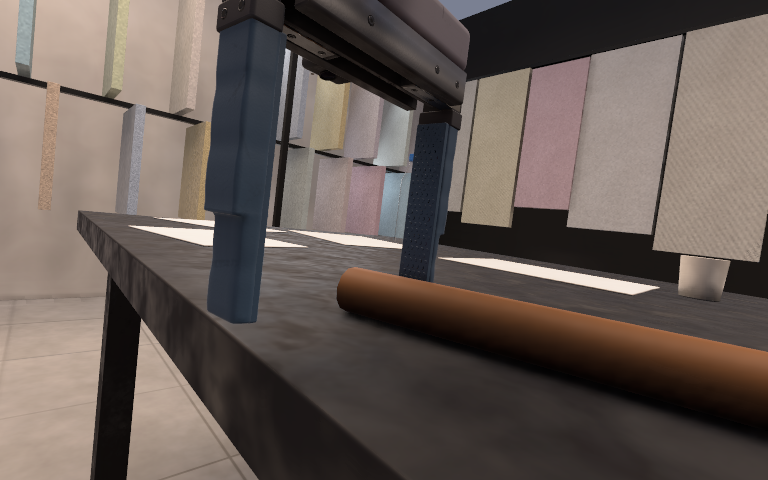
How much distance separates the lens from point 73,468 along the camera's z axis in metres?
1.153

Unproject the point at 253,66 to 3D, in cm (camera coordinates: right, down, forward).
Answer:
(-5.0, -6.6, 14.5)

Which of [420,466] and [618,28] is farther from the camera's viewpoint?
[618,28]

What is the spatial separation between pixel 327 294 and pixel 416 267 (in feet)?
0.306

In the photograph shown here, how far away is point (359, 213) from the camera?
144.16 inches

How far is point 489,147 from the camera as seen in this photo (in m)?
3.448

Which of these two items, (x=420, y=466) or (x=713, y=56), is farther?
(x=713, y=56)

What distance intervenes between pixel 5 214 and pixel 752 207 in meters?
4.656

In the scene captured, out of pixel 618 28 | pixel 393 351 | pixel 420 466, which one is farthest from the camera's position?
pixel 618 28

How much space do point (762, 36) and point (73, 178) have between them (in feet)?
14.818

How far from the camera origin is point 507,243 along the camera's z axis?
3860mm

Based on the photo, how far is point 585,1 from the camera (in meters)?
3.427

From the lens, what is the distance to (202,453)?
50.88 inches

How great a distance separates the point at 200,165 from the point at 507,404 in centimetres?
267.8

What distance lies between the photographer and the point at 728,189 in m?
2.237

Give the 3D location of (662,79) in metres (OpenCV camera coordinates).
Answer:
(1.844, -1.063, 2.524)

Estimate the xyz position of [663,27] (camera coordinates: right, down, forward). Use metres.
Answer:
(2.185, -1.661, 2.980)

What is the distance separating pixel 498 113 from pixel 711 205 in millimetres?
1725

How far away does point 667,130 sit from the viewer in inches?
98.00

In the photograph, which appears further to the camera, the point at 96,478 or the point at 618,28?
the point at 618,28

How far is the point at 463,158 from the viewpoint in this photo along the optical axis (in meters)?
3.653

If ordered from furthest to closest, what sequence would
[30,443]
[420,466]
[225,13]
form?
1. [30,443]
2. [225,13]
3. [420,466]

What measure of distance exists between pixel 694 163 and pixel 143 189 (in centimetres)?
393.4
